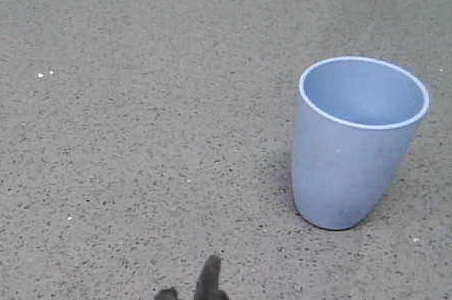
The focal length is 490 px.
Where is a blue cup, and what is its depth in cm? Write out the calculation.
Position in the image: (361, 106)
Endpoints: (303, 215), (380, 60)
Size in pixels = √((380 − 303)² + (215 − 60)²) = 173 px
Physical size ≈ 11.8 cm
Depth = focal length × physical size / size in pixels = 490 × 11.8 / 173 = 33.4 cm
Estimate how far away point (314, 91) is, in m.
0.336
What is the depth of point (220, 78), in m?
0.515
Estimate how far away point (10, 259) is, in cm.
35.2
